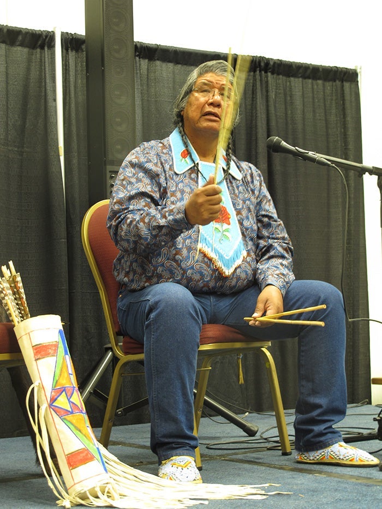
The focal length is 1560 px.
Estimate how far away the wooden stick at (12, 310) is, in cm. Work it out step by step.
Endpoints: (7, 299), (17, 324)
Physical size ≈ 8.4 cm
Size in the image = sqrt((17 - 7)^2 + (324 - 299)^2) = 27 px
Depth = focal length * physical size / size in the image = 1560 * 8.4 / 27 = 485.3 cm
